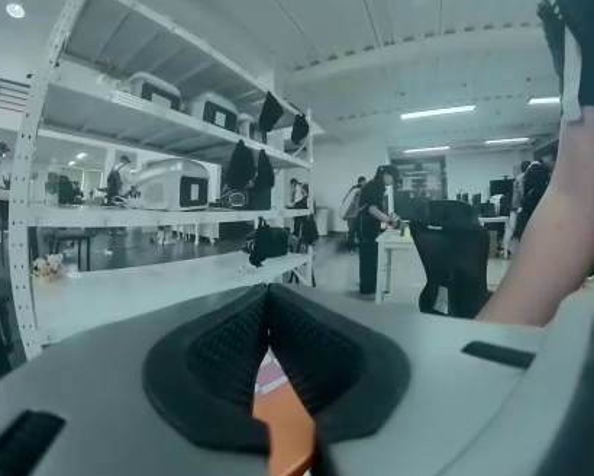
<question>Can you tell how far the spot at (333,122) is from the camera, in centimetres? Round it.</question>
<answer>416 centimetres, roughly.</answer>
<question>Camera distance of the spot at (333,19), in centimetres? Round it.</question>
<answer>It's 148 centimetres away.</answer>
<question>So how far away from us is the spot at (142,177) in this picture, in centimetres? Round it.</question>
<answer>Roughly 84 centimetres.</answer>
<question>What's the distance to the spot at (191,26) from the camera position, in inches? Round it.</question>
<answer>Estimated at 47 inches.</answer>
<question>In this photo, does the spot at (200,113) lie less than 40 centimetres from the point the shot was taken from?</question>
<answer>No</answer>
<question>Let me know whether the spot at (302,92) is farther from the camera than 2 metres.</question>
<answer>Yes</answer>
